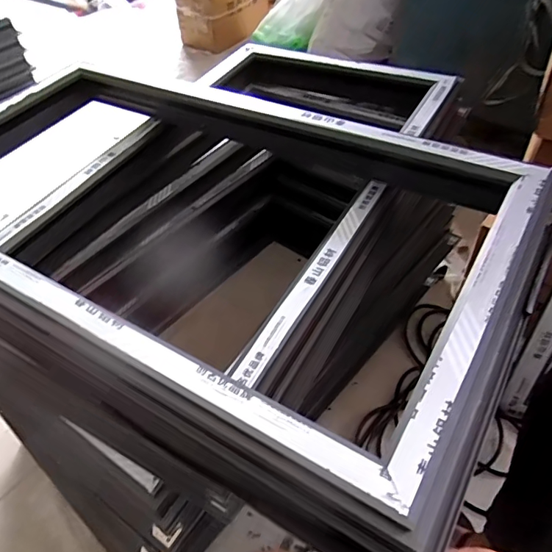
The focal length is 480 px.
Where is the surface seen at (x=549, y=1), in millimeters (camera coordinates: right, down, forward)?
(704, -710, 1298)

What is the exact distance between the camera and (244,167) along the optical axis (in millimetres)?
1211

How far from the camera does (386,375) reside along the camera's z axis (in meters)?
1.142

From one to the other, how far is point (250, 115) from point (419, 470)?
58.4 centimetres

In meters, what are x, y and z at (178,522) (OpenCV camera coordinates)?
(-0.118, 0.297, 0.565)

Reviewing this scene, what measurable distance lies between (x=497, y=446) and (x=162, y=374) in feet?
2.776

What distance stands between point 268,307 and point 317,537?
83.9 cm

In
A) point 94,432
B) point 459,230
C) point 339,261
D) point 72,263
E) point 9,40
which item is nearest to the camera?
point 94,432

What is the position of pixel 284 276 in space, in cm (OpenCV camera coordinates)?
(2.1, 0.2, 132.8)

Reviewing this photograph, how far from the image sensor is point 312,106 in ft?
3.702

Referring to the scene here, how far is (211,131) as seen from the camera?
2.843 ft

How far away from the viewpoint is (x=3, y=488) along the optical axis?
98.8 centimetres

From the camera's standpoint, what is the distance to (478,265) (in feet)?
1.682

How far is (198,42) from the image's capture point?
2.506 meters

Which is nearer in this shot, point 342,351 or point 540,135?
point 540,135

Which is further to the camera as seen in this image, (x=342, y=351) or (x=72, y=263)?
(x=342, y=351)

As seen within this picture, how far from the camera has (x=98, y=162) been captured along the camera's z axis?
0.822m

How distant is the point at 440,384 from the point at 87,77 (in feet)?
2.813

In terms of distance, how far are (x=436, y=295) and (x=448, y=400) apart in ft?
3.000

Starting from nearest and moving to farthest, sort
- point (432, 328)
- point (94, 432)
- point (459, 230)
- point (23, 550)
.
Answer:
point (94, 432), point (23, 550), point (432, 328), point (459, 230)

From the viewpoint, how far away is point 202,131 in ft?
2.870

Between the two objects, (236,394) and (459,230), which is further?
(459,230)

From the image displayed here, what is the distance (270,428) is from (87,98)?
80.6 centimetres
